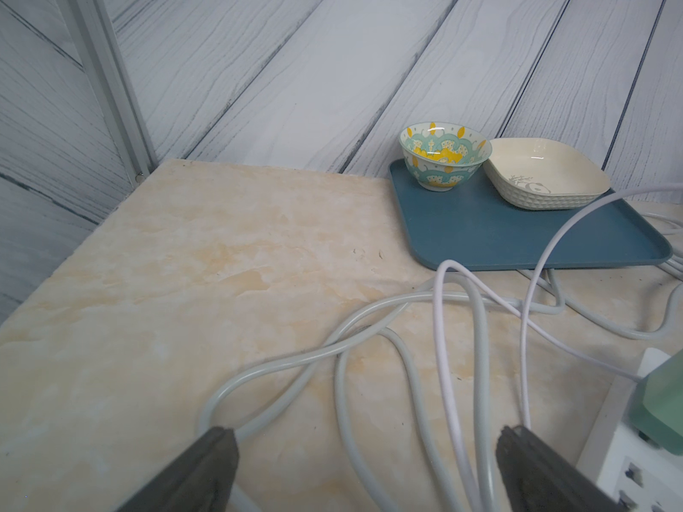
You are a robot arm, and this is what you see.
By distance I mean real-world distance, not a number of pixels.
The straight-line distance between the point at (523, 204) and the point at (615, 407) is 9.1 in.
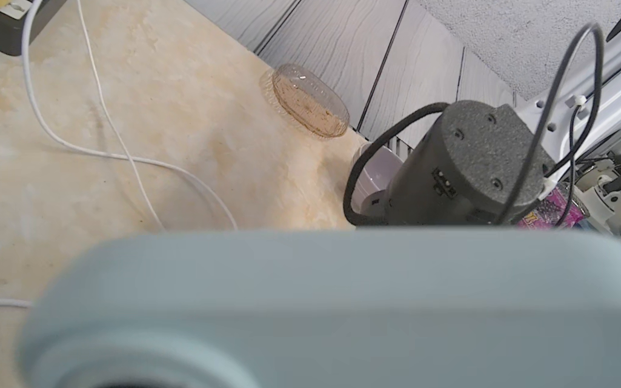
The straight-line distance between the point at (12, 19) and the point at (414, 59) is 23.9 in.
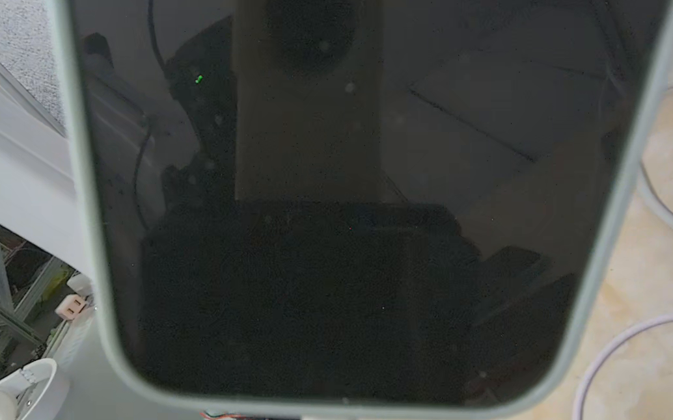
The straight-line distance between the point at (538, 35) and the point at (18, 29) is 31.1 in.
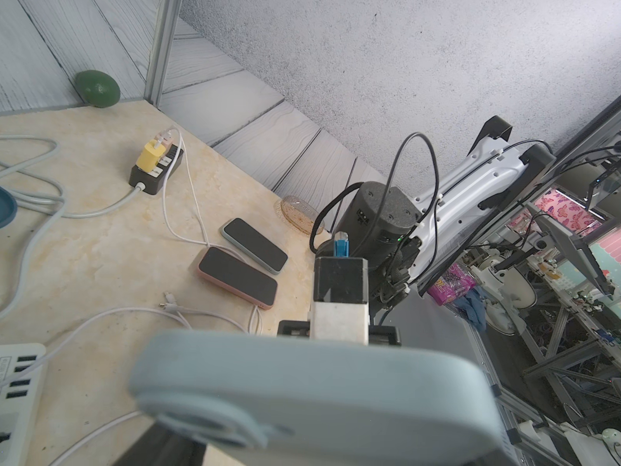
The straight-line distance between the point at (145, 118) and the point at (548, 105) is 39.9 in.
